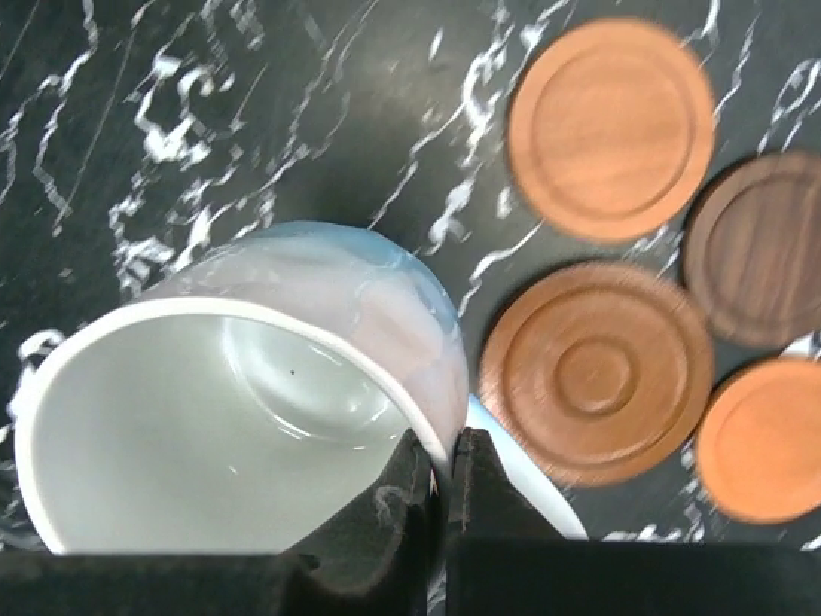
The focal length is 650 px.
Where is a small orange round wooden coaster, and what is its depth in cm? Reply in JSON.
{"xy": [609, 125], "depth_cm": 27.3}
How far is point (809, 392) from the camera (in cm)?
31.7
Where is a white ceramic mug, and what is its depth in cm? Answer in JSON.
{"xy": [219, 409], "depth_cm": 17.1}
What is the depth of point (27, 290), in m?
0.278
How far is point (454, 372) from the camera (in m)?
0.142
